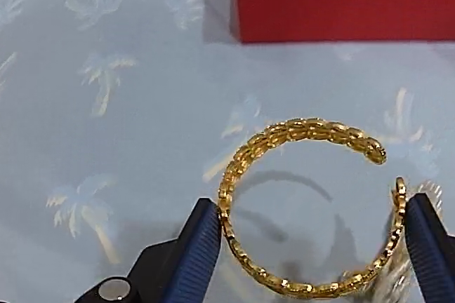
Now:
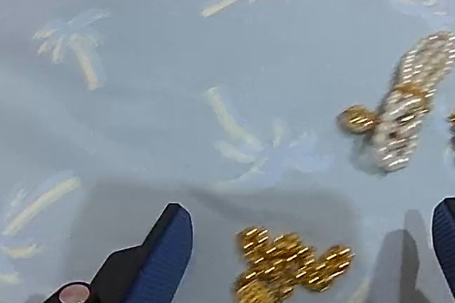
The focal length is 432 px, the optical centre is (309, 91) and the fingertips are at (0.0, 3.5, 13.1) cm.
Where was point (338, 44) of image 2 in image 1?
[333, 202]
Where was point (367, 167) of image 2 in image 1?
out of view
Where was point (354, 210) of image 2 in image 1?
out of view
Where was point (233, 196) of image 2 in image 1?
out of view
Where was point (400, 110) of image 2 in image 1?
[393, 274]
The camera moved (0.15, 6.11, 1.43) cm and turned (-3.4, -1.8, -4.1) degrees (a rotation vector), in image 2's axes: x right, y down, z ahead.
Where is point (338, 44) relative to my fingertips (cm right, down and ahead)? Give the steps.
In image 1: (333, 202)
Lens distortion: small
Without the rotation = (333, 202) rotated by (3.4, 1.8, 4.1) degrees = (339, 177)
Disparity in y = 177 - 44 = 133 px
Pixels from centre = 177 - 91 = 86 px
Depth = (focal length * move down - pixels from centre * move ahead) / disparity = (432 * 6.11 - 86 * 1.43) / 133 = (2639.52 - 122.98) / 133 = 2516.54 / 133 = 18.9 cm
Right of the camera = (x - centre x) * depth / focal length = (338 - 309) * 18.9 / 432 = 1.3 cm
Down from the camera = (y - centre y) * depth / focal length = (44 - 91) * 18.9 / 432 = -2.1 cm
Offset = (right, down, depth) - fingertips = (1.3, -2.1, 18.9) - (0.0, 3.5, 13.1) = (1.3, -5.6, 5.8) cm
Between the fingers? no
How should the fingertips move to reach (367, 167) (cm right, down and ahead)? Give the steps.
In image 1: out of view, so can't triangulate
Estimated depth ~ 14.8 cm
Right of the camera = (x - centre x) * depth / focal length = (367 - 309) * 14.8 / 432 = 2.0 cm
Down from the camera = (y - centre y) * depth / focal length = (167 - 91) * 14.8 / 432 = 2.6 cm
Offset = (right, down, depth) - fingertips = (2.0, 2.6, 14.8) - (0.0, 3.5, 13.1) = (2.0, -0.9, 1.7) cm
Between the fingers? no
